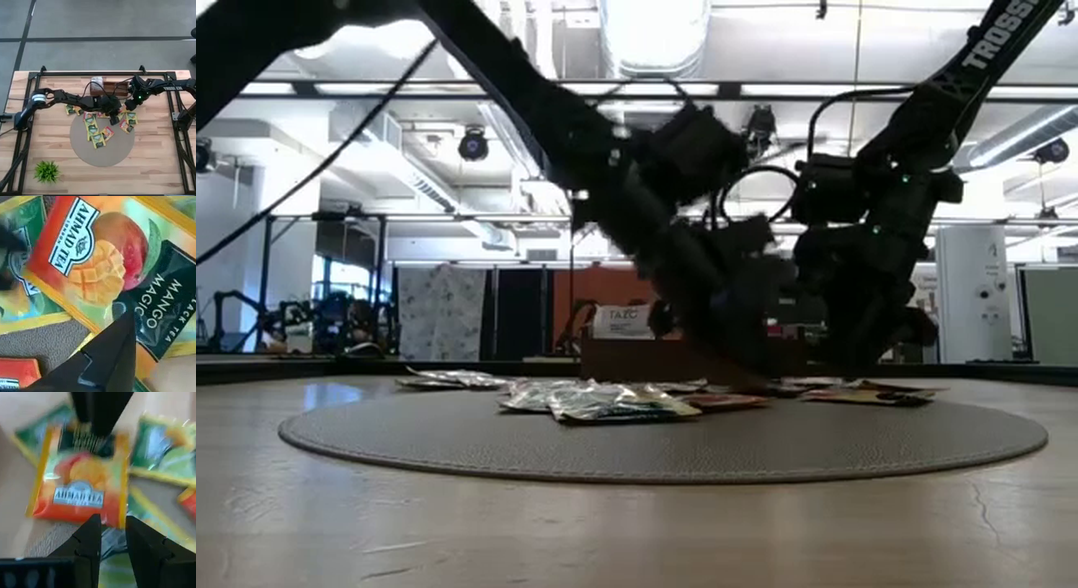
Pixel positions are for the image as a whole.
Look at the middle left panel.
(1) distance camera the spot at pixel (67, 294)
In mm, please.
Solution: Depth: 137 mm.
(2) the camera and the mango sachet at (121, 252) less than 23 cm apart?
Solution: yes
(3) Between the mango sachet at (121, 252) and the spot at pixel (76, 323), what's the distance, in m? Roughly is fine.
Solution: Around 0.04 m.
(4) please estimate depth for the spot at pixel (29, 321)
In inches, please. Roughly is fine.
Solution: Roughly 6 in.
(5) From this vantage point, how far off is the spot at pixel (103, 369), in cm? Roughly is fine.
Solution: About 7 cm from the camera.
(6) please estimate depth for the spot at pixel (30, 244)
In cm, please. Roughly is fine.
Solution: Roughly 15 cm from the viewpoint.
